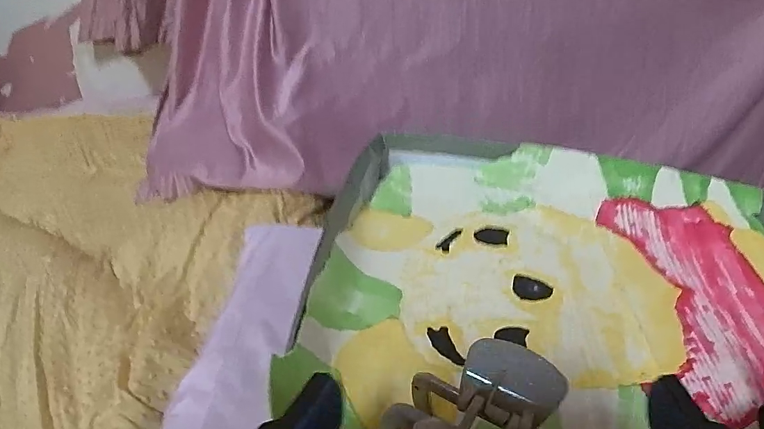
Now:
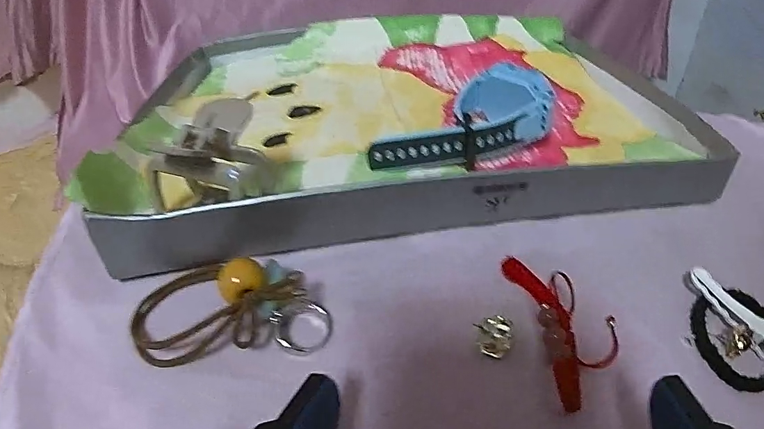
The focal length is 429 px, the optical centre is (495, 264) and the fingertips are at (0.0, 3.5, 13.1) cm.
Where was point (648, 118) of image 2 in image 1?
out of view
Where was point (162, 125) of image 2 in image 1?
[346, 270]
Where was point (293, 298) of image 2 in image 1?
out of view
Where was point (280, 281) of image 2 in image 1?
out of view
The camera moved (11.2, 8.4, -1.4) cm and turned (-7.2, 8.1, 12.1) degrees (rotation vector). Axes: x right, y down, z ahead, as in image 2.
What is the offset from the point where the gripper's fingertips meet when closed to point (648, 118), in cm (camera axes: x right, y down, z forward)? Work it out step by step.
Match in image 1: out of view, so can't triangulate
Depth ≈ 30.0 cm
Right of the camera ≈ 11.7 cm
Down from the camera ≈ -11.2 cm
From the fingertips = (right, down, depth) - fingertips = (11.7, -11.2, 30.0) - (0.0, 3.5, 13.1) = (11.7, -14.7, 16.9) cm
Would the fingertips close on that exact spot? no
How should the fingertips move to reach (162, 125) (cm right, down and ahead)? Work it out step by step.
Match in image 1: (346, 270)
Lens distortion: too large to triangulate
Depth ≈ 19.9 cm
Right of the camera ≈ -21.1 cm
Down from the camera ≈ -8.7 cm
From the fingertips = (right, down, depth) - fingertips = (-21.1, -8.7, 19.9) - (0.0, 3.5, 13.1) = (-21.1, -12.2, 6.8) cm
Would the fingertips close on that exact spot? no
